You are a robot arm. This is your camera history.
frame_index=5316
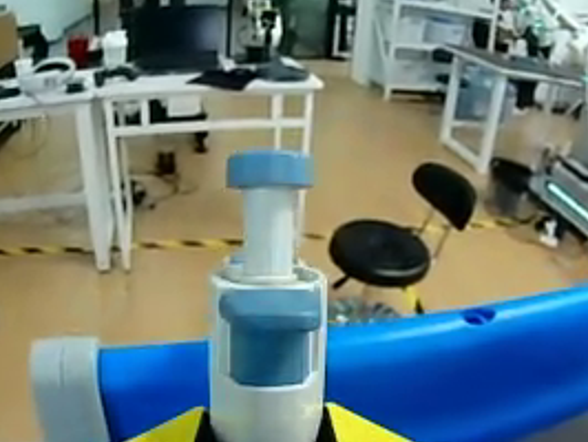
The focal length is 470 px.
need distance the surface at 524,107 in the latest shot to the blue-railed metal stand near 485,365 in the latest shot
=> Taking depth into account, the surface at 524,107 in the latest shot and the blue-railed metal stand near 485,365 in the latest shot are 4.96 m apart.
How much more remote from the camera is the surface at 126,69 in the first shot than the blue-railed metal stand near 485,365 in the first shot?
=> Relative to the blue-railed metal stand near 485,365 in the first shot, the surface at 126,69 in the first shot is further back by 1.40 m.
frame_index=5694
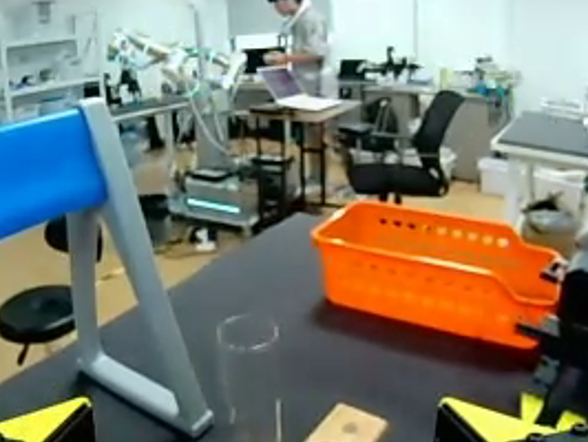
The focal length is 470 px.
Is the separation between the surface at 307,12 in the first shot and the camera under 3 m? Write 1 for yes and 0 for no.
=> 0
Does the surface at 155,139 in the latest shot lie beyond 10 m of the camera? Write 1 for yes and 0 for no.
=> 0
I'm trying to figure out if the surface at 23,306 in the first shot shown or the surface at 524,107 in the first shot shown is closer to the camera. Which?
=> Of the surface at 23,306 in the first shot shown and the surface at 524,107 in the first shot shown, the one in front from the camera's view is the surface at 23,306 in the first shot shown.
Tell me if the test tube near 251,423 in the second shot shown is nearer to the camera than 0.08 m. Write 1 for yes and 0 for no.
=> 0
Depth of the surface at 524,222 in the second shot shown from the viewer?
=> The surface at 524,222 in the second shot shown sits 2.14 m from the camera.
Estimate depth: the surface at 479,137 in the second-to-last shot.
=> Relative to the camera, the surface at 479,137 in the second-to-last shot sits at a depth of 3.67 m.
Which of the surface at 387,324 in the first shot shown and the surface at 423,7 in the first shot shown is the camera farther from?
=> Between the surface at 387,324 in the first shot shown and the surface at 423,7 in the first shot shown, the greater distance from the camera belongs to the surface at 423,7 in the first shot shown.
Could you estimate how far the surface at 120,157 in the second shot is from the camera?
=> The depth at the surface at 120,157 in the second shot is 0.32 m.
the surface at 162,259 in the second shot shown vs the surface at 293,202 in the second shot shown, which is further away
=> Between the surface at 162,259 in the second shot shown and the surface at 293,202 in the second shot shown, the object deeper in the scene is the surface at 293,202 in the second shot shown.
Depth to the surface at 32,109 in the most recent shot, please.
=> The camera is separated from the surface at 32,109 in the most recent shot by 4.04 m.
